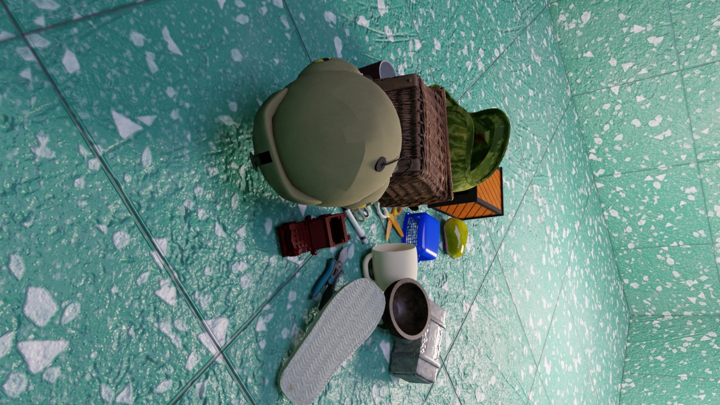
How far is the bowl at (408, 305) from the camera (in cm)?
104.1
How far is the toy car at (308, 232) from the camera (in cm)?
96.0
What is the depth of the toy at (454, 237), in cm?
141.0
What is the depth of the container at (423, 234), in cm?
126.1
